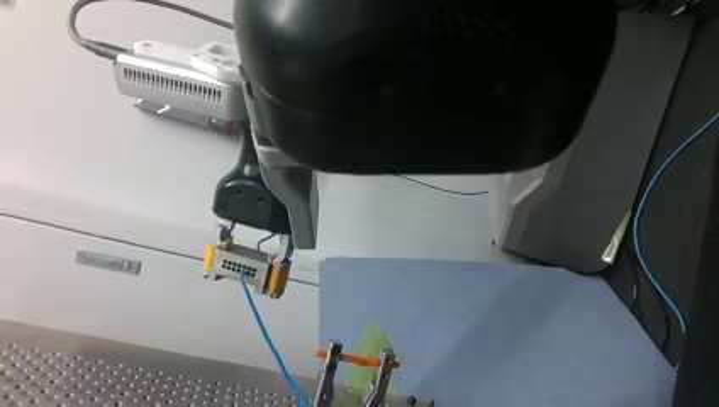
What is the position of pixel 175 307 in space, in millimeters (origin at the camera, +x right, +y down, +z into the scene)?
(-378, 176, 1029)

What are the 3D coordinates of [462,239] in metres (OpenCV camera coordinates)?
(0.252, 0.053, 1.345)

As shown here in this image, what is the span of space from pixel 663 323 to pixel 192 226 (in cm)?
105.9

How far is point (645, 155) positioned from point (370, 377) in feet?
2.76

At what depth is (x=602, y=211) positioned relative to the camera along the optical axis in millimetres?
1153

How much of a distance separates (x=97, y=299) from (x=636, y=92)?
3.915ft

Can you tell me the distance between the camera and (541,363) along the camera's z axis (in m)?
0.91

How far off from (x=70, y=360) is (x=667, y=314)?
1004 mm

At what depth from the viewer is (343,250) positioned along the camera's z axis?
4.165 ft

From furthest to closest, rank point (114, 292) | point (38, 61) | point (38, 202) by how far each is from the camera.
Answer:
point (38, 61), point (38, 202), point (114, 292)

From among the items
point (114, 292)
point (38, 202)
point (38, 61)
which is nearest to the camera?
point (114, 292)

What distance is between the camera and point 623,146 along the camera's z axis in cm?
113.5

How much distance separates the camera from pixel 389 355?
231 mm

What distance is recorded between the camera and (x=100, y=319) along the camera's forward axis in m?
1.01

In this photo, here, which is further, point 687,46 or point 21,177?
point 21,177

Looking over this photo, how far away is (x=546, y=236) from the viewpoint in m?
1.23

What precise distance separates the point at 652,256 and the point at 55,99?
136.5 centimetres

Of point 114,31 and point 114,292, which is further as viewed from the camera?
point 114,31

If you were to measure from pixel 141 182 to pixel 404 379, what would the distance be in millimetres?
809

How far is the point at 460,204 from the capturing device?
4.374 feet

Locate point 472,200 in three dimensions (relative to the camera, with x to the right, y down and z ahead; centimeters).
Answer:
(27.8, -4.8, 133.8)

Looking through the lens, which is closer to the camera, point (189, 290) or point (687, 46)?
point (189, 290)

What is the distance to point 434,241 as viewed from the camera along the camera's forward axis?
1329mm
